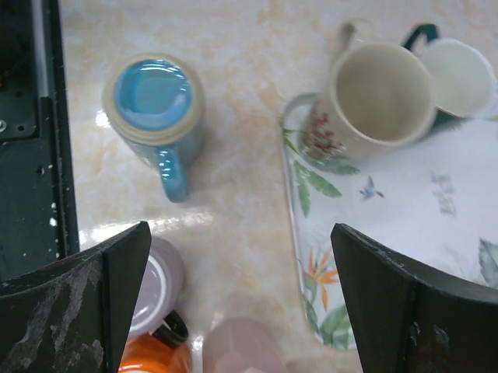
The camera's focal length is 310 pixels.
**Question:** Along the gripper's pointing direction, how far is the fingertip plane from the dark green mug @ (x=462, y=74) in inches? No need to be exact.
**Answer:** About 8 inches.

**Question:** Report fingertip-to-orange mug @ (x=145, y=355) range. Answer in inches. No need to be exact.
**Answer:** About 7 inches straight-line.

**Question:** How far away does the leaf-patterned tray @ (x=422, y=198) sit from the point where this was shot in inches? No need to be exact.
**Answer:** Approximately 15 inches.

**Question:** How far left or right of the fingertips is the dark green mug @ (x=462, y=74) in inches? No need to be exact.
**Answer:** It's 9 inches right.

**Question:** Do we move right or left to line up with the leaf-patterned tray?
**Answer:** Easy: right.

